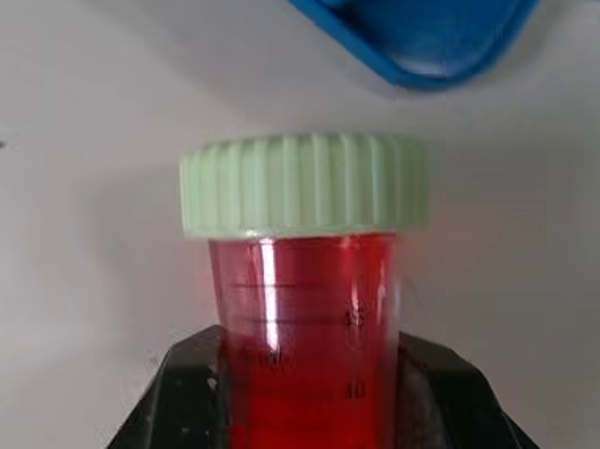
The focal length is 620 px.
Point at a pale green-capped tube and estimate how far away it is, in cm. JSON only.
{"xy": [281, 186], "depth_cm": 8.2}
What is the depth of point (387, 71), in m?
0.09
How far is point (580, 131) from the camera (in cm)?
10.4
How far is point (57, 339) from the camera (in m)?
0.10
